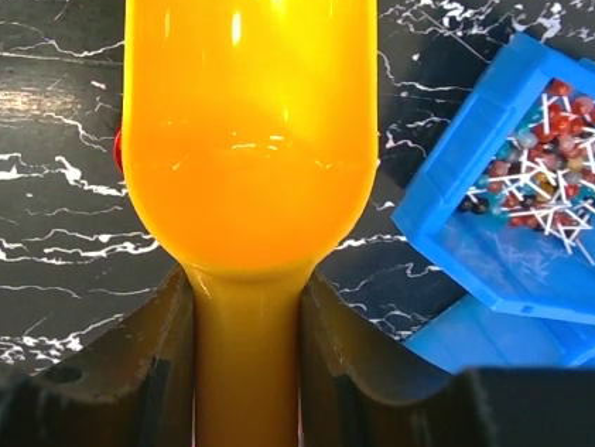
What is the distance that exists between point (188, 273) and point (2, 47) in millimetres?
227

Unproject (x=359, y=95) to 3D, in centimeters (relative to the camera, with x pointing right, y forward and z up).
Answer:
(1.4, 12.3, 2.9)

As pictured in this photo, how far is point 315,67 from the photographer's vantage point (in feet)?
0.380

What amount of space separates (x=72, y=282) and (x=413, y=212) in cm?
24.8

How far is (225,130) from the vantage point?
11.3 centimetres

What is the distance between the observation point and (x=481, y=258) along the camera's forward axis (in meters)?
0.414

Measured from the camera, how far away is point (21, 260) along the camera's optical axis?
0.363 metres

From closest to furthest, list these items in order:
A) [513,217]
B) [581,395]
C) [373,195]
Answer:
[581,395], [373,195], [513,217]

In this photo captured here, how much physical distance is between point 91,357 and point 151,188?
4.7cm

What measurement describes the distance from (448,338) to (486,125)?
25.6cm

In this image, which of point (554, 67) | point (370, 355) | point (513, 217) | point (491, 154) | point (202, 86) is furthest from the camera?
point (513, 217)

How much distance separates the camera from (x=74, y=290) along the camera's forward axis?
0.393 m

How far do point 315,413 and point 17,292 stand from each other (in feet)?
1.140

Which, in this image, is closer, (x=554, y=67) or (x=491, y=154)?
(x=554, y=67)

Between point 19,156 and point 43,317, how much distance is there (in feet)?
0.464

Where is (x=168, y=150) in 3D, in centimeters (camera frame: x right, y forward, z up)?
(-2.7, 11.6, 1.6)

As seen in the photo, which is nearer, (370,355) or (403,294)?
(370,355)

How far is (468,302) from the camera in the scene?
1.810 ft

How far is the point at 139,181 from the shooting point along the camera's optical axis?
118 mm

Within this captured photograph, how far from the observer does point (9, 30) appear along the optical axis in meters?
0.269

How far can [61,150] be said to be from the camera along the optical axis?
32.2 cm

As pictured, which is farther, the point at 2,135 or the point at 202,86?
the point at 2,135

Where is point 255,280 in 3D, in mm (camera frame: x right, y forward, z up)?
(-9, 116, -12)
